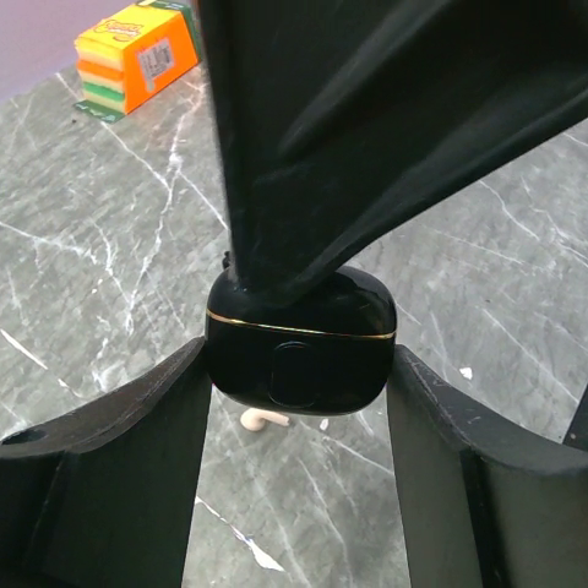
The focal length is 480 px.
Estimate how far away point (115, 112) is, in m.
0.558
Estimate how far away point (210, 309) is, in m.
0.129
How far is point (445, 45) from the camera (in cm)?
7.3
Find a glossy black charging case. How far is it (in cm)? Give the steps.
Position in the image: (300, 349)
Opposite edges: (205, 336), (394, 344)
Span in pixels = √((394 − 205)² + (344 − 336)²) = 189 px
Physical span ≈ 5.1 cm
Distance = focal length × physical span ÷ span in pixels = 480 × 5.1 ÷ 189 = 13.0 cm
